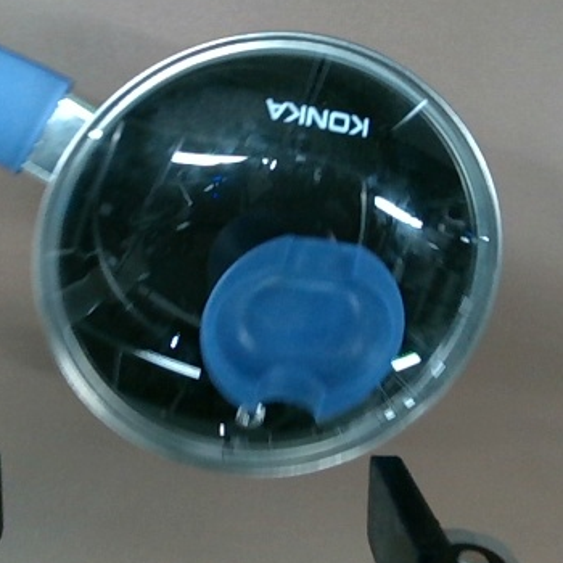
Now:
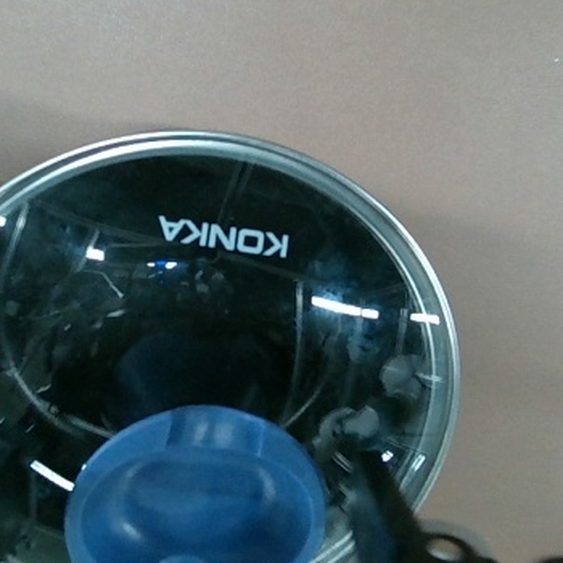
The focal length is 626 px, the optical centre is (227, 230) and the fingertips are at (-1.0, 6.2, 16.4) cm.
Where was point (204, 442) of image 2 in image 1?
[307, 267]
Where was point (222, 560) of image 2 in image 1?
[318, 368]
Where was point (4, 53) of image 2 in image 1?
out of view
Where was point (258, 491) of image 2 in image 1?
[348, 314]
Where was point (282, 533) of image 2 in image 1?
[366, 348]
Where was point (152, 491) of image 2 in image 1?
[264, 311]
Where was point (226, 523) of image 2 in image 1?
[322, 339]
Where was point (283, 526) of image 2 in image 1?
[367, 343]
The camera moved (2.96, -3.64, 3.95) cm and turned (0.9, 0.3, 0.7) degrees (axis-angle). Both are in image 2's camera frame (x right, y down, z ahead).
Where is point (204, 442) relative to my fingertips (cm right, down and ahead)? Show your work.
Same point in image 1: (307, 267)
Lens distortion: small
Corrected for the turn = (307, 267) rotated by (-0.9, -0.3, -0.7) degrees = (304, 276)
Shift in y = 276 - 442 = -166 px
Pixels from centre = 276 - 230 = 46 px
Depth = (focal length · move down - pixels from centre · move ahead) / shift = (626 · (-3.64) - 46 · 3.95) / (-166) = (-2278.64 - 181.7) / (-166) = -2460.34 / (-166) = 14.8 cm
Right of the camera = (x - centre x) · depth / focal length = (204 - 227) · 14.8 / 626 = -0.5 cm
Down from the camera = (y - centre y) · depth / focal length = (442 - 230) · 14.8 / 626 = 5.0 cm
From the fingertips = (right, down, depth) - fingertips = (-0.5, 5.0, 14.8) - (-1.0, 6.2, 16.4) = (0.5, -1.2, -1.6) cm
Would the fingertips close on that exact spot? maybe
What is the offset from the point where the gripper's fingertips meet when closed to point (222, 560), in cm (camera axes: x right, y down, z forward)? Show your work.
Same point in image 1: (318, 368)
Lens distortion: small
Corrected for the turn = (318, 368) rotated by (-0.9, -0.3, -0.7) degrees = (317, 377)
Shift in y = 377 - 560 = -183 px
Pixels from centre = 377 - 230 = 147 px
Depth = (focal length · move down - pixels from centre · move ahead) / shift = (626 · (-3.64) - 147 · 3.95) / (-183) = (-2278.64 - 580.65) / (-183) = -2859.29 / (-183) = 15.6 cm
Right of the camera = (x - centre x) · depth / focal length = (222 - 227) · 15.6 / 626 = -0.1 cm
Down from the camera = (y - centre y) · depth / focal length = (560 - 230) · 15.6 / 626 = 8.2 cm
From the fingertips = (right, down, depth) - fingertips = (-0.1, 8.2, 15.6) - (-1.0, 6.2, 16.4) = (0.9, 2.0, -0.8) cm
Would the fingertips close on that exact spot? no
